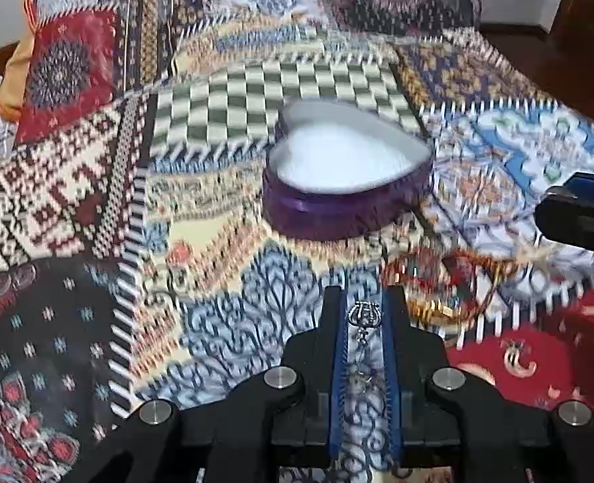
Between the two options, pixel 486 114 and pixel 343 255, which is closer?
pixel 343 255

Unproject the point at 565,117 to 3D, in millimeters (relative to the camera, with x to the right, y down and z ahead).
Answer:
(255, -116, 314)

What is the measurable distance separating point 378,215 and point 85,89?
473 millimetres

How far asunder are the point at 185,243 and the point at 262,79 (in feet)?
0.519

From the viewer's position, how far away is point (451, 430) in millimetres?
70

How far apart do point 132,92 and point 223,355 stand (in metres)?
0.429

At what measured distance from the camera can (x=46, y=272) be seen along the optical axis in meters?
0.199

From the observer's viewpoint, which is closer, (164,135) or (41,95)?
(164,135)

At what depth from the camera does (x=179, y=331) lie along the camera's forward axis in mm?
194

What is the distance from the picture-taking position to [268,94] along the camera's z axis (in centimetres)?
30.5

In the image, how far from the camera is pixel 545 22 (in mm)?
1701

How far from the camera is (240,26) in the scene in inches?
19.18

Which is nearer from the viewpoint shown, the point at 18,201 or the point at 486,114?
the point at 18,201

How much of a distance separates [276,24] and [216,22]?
0.307ft

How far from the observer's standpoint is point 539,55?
64.99 inches

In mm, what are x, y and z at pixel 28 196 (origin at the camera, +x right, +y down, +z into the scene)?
(-194, -25, 244)

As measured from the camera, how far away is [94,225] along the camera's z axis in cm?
23.2

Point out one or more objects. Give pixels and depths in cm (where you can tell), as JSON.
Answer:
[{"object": "small silver pendant", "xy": [364, 315], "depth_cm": 18.4}, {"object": "heart-shaped purple box", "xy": [346, 174]}, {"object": "patchwork bedspread", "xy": [34, 201], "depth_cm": 24.2}]
